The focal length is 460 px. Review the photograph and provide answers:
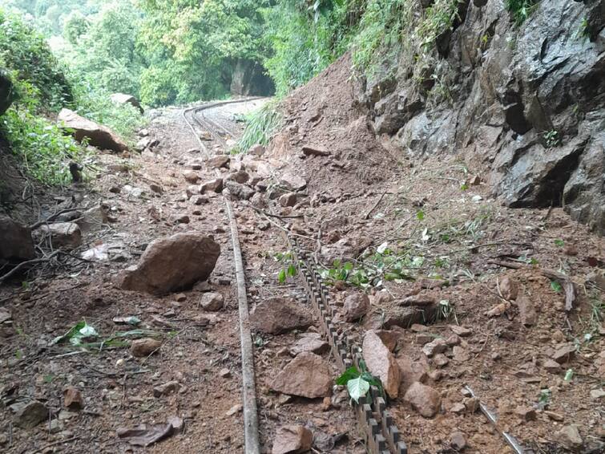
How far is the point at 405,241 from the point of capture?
5184 millimetres

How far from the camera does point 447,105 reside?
672cm

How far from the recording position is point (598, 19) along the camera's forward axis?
4.24m

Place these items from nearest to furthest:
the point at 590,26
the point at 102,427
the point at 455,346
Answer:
the point at 102,427 → the point at 455,346 → the point at 590,26

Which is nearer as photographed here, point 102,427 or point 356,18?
point 102,427

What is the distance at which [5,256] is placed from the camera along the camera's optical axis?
437 centimetres

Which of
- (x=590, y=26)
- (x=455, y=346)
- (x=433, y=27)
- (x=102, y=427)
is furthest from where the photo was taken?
(x=433, y=27)

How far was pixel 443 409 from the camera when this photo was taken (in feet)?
9.34

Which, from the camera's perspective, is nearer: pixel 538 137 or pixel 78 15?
pixel 538 137

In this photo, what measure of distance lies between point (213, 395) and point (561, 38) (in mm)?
4722

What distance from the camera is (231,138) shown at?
1301cm

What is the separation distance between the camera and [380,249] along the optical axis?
16.7ft

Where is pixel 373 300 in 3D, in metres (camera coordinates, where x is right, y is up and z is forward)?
(0.64, -0.66, 4.14)

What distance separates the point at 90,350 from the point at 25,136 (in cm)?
462

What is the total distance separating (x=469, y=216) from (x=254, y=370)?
3097mm

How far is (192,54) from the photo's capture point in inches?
986

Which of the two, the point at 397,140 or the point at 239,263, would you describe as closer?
the point at 239,263

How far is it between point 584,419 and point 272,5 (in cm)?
2505

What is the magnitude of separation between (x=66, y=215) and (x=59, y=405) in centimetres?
341

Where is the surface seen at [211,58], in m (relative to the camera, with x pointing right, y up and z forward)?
(-5.13, 9.55, 26.08)

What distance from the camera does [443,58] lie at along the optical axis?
670 centimetres

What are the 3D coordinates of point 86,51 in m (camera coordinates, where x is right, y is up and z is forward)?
(-11.10, 8.99, 23.64)

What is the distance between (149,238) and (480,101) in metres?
4.58
